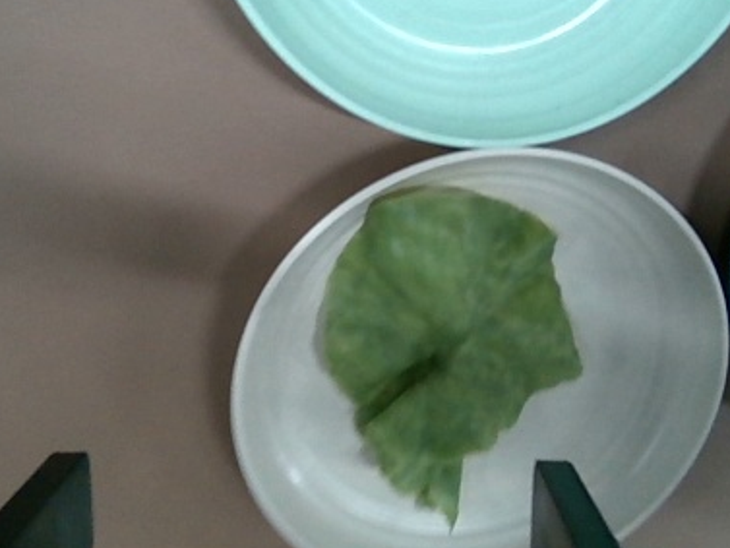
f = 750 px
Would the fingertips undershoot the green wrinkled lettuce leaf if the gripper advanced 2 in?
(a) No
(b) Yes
b
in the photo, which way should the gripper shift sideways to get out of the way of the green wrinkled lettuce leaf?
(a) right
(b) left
b
